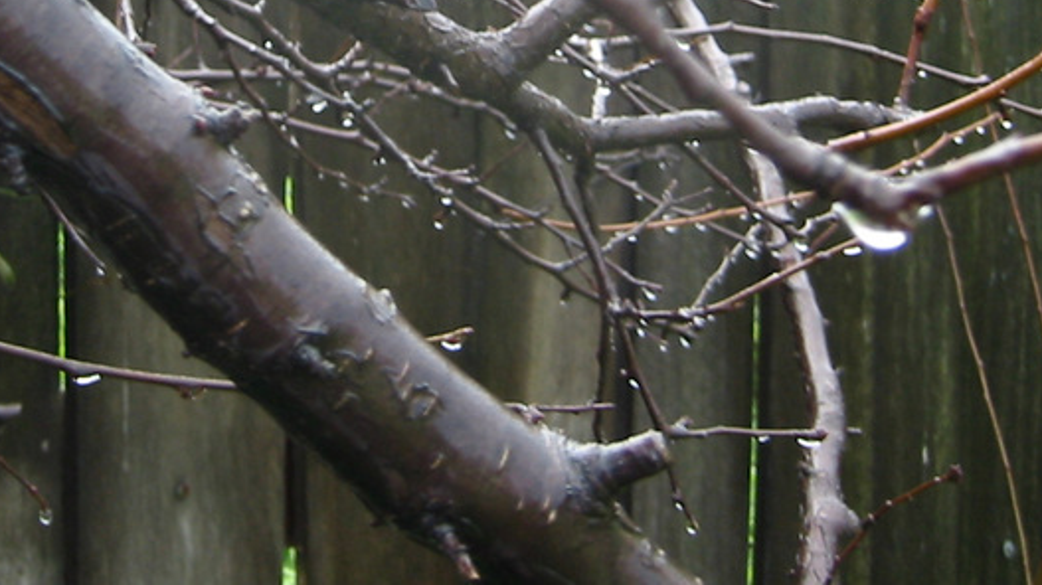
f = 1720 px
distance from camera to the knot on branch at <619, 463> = 56.9 centimeters
